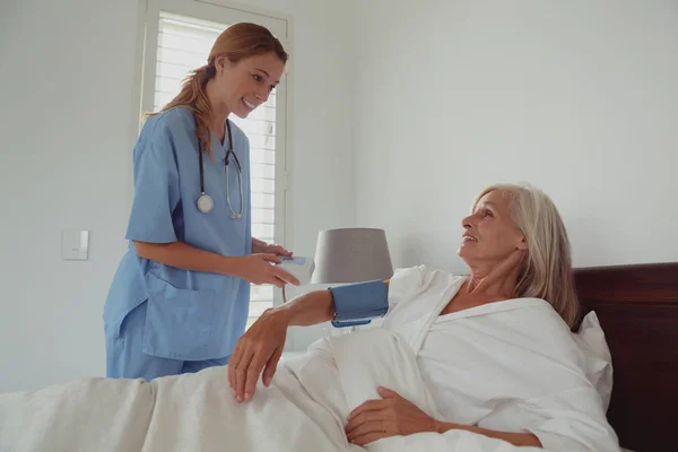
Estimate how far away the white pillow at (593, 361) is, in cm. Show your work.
Endpoints: (592, 310), (605, 411)
True span ≈ 22.3 cm
Apparent span = √((605 - 592)² + (411 - 310)²) = 102 px
Focal length ≈ 440 px
Depth = focal length × true span / apparent span = 440 × 22.3 / 102 = 96.2 cm
